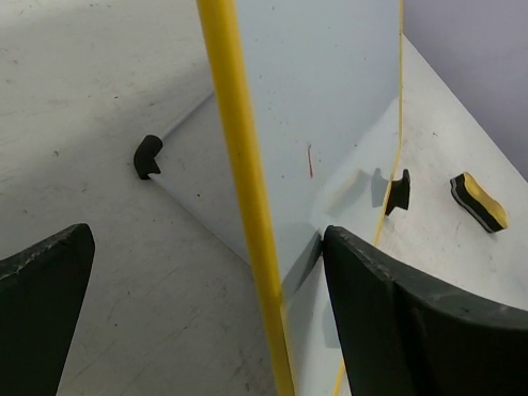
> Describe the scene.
A dark gripper holds a glossy white panel with yellow edging above a pale, speckled surface. Behind the panel is a flat piece with black corner-like parts, and a small yellow and black object lies off to the right.
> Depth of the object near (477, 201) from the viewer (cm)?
I'd say 44.6 cm.
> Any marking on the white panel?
Yes, there is a short reddish mark on its glossy surface.
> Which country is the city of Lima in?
Peru
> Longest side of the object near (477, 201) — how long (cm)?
around 7.5 cm
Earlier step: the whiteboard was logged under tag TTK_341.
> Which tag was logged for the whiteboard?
The whiteboard was logged under tag TTK_341.
